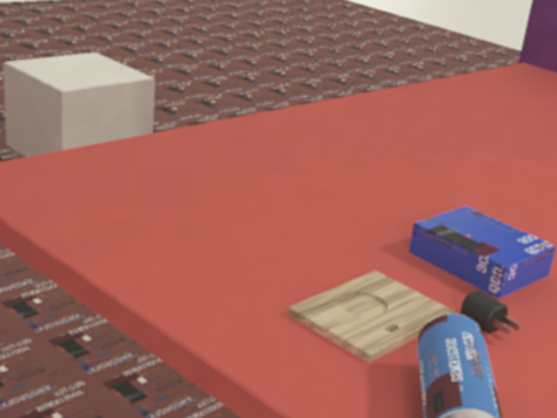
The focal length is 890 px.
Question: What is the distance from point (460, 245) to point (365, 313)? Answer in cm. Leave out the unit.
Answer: 14.0

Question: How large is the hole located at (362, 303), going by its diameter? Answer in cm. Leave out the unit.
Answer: 4.4

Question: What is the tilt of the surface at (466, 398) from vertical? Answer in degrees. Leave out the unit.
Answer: 80

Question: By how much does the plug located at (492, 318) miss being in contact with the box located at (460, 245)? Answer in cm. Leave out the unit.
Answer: 4.0

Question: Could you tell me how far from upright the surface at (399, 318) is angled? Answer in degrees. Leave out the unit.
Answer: 89

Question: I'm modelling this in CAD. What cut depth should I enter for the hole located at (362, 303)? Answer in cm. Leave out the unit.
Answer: 0.4

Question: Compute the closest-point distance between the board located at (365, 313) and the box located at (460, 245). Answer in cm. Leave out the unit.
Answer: 6.8

